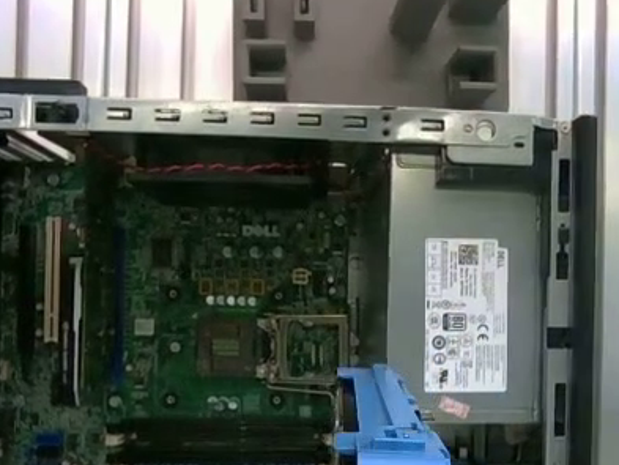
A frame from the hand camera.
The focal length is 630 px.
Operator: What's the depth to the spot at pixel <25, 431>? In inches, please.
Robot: The depth is 17.2in.
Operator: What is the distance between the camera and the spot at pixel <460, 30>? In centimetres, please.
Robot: The depth is 48.3cm.
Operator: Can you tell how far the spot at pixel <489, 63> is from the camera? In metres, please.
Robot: I'd estimate 0.447m.
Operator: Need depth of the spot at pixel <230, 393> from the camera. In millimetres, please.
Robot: Roughly 442mm.
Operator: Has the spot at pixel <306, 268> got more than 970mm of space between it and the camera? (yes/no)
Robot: No
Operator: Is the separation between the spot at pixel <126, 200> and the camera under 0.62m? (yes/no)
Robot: Yes
